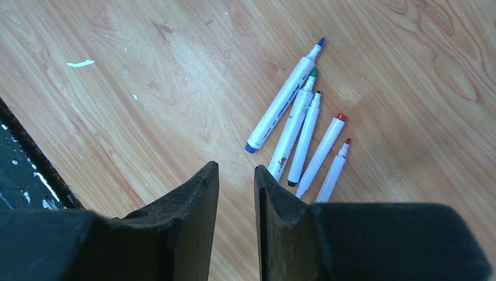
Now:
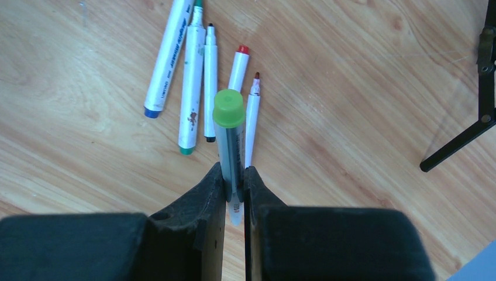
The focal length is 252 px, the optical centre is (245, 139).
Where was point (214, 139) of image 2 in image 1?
[296, 184]
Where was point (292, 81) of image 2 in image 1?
[380, 154]
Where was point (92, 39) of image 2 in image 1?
[226, 84]
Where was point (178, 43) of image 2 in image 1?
[288, 101]
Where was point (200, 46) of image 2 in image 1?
[305, 107]
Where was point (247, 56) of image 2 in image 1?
[343, 123]
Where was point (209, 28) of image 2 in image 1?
[316, 94]
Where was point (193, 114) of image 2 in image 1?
[283, 159]
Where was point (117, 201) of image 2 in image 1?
hidden
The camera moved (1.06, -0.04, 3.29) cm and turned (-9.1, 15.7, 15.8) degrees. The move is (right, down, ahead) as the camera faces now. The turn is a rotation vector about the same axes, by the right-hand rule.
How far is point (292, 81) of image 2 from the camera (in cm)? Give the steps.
Same point in image 1: (380, 154)
Lens distortion: small
With the camera's turn undone = (380, 154) rotated by (9.1, -15.7, -15.8) degrees = (296, 89)
Disparity in y = 89 - 81 = 8 px, too small to triangulate
Estimated depth ~ 19.5 cm
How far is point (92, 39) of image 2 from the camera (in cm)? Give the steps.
Same point in image 1: (226, 84)
Lens distortion: small
With the camera's turn undone = (226, 84) rotated by (9.1, -15.7, -15.8) degrees = (129, 53)
Disparity in x = 129 - 92 = 37 px
Pixels from centre = 129 - 245 = -116 px
Depth = (focal length * move right - pixels from centre * move ahead) / disparity = (252 * 1.06 - (-116) * 3.29) / 37 = (267.12 - (-381.64)) / 37 = 648.76 / 37 = 17.5 cm
